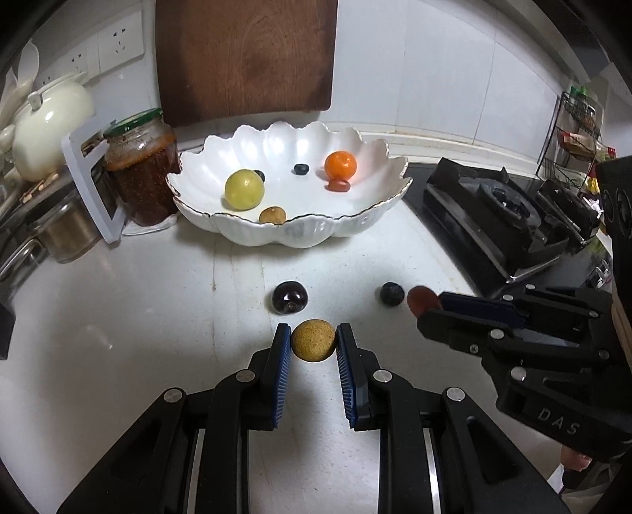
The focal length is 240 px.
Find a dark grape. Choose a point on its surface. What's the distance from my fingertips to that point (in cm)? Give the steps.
Where the fingertips would meet: at (312, 331), depth ≈ 13.1 cm
Dark grape: at (288, 295), depth ≈ 18.6 cm
Ahead = object depth − fingertip depth = 18.6 − 13.1 = 5.5 cm
Right of the fingertips ≈ -1.9 cm
Down from the fingertips ≈ -1.4 cm
Total distance = √(ahead² + right² + down²) = √(5.5² + (-1.9)² + (-1.4)²) = 6.0 cm
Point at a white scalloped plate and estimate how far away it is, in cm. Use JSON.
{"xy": [374, 186], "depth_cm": 29.5}
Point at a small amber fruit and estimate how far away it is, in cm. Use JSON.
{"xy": [315, 336], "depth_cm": 10.8}
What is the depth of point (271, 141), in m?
0.35
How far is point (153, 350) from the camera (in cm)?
16.6
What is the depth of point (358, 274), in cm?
22.8
